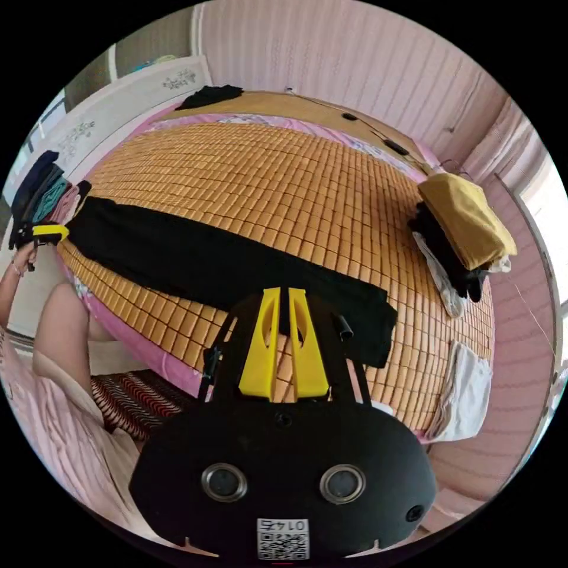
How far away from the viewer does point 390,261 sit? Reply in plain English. From the viewpoint of this photo, point 390,261 is 316 mm away.
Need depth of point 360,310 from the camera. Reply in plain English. The estimated depth of point 360,310 from the camera is 271 mm.
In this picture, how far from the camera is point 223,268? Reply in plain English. Along the camera's viewing axis, point 223,268 is 269 mm out.
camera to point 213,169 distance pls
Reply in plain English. The picture puts point 213,169 at a depth of 362 mm.
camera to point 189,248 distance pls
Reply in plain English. Along the camera's viewing axis, point 189,248 is 273 mm out.
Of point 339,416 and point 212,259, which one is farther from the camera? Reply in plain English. For point 212,259 versus point 339,416, the deeper object is point 212,259.
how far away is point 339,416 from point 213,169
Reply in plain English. As the crow flies, point 213,169 to point 339,416 is 535 mm.
